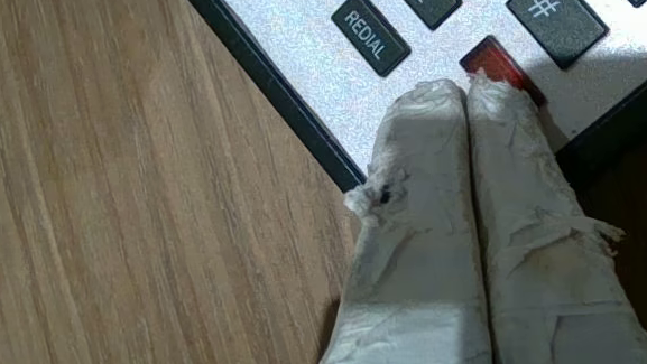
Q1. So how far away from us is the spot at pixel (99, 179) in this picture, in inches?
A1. The estimated depth of the spot at pixel (99, 179) from the camera is 6.5 inches.

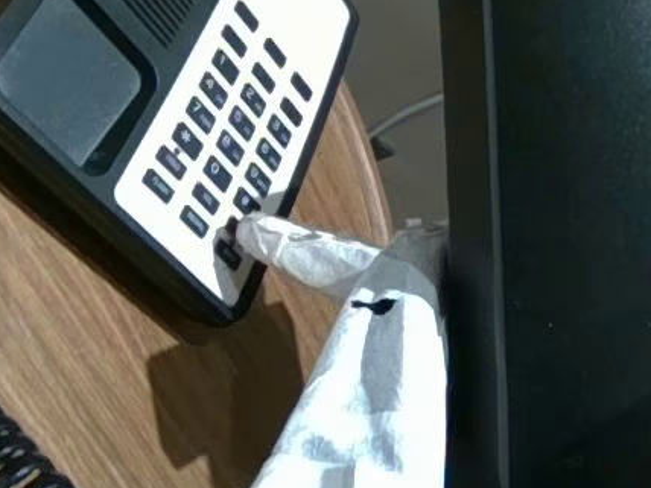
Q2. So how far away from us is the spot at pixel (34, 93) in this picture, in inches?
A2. The estimated depth of the spot at pixel (34, 93) from the camera is 15.2 inches.

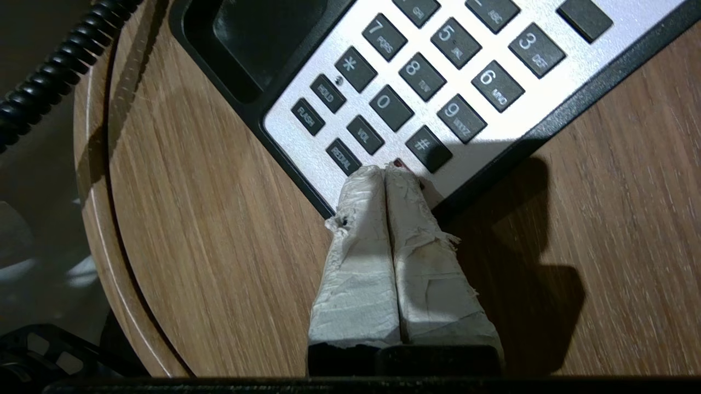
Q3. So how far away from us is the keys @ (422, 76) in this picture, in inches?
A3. The estimated depth of the keys @ (422, 76) from the camera is 4.8 inches.

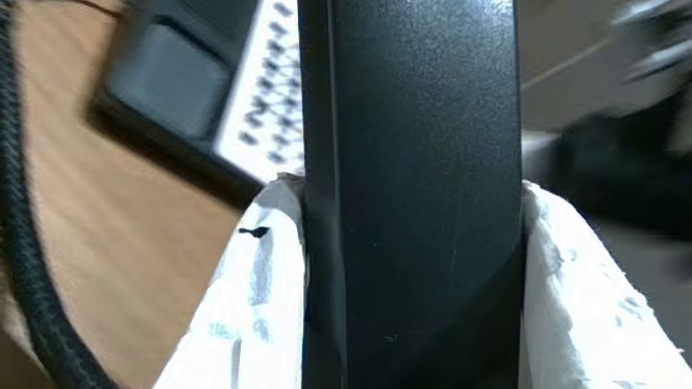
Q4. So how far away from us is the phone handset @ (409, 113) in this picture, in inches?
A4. The estimated depth of the phone handset @ (409, 113) from the camera is 4.7 inches.

